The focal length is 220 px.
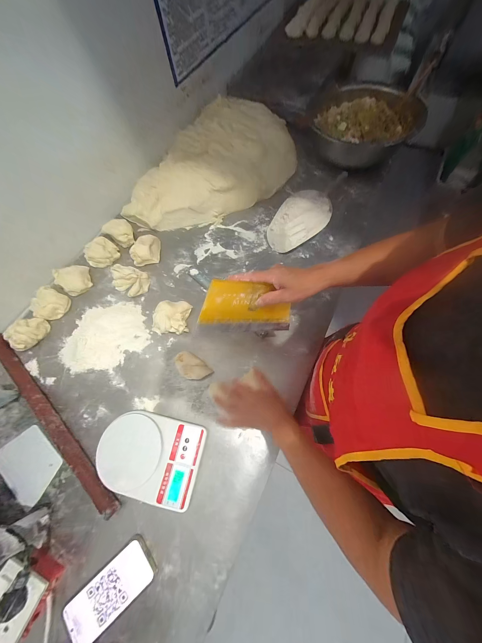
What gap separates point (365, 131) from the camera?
30.52 inches

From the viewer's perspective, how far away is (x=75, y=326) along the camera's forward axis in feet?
1.98

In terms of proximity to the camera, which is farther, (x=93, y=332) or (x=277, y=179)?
(x=277, y=179)

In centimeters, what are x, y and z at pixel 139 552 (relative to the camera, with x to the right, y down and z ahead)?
(-19.0, 43.2, 40.9)

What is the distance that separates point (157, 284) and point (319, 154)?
729mm

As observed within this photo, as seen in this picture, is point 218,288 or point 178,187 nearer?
point 218,288

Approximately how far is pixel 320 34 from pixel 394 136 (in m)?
0.80

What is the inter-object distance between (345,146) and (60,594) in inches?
52.56

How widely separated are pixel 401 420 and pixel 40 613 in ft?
2.20

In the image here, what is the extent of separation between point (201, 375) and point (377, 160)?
97.2 cm

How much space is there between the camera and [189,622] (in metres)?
0.38

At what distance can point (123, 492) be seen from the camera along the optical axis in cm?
43.1

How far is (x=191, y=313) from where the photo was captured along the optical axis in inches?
23.79

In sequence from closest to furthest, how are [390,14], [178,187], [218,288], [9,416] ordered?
[218,288], [9,416], [178,187], [390,14]

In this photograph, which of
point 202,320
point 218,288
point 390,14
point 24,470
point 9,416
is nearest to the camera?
point 218,288

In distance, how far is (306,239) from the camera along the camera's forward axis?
64.3 cm

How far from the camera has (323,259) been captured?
657 mm

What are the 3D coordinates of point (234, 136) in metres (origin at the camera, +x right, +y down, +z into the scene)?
(-0.022, -0.582, 0.689)

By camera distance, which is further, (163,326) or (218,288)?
(163,326)

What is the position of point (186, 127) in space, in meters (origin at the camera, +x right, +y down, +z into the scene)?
(-0.198, -0.699, 0.788)

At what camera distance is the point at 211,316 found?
42.1 centimetres

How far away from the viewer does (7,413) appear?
0.53 meters

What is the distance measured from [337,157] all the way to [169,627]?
126.5cm
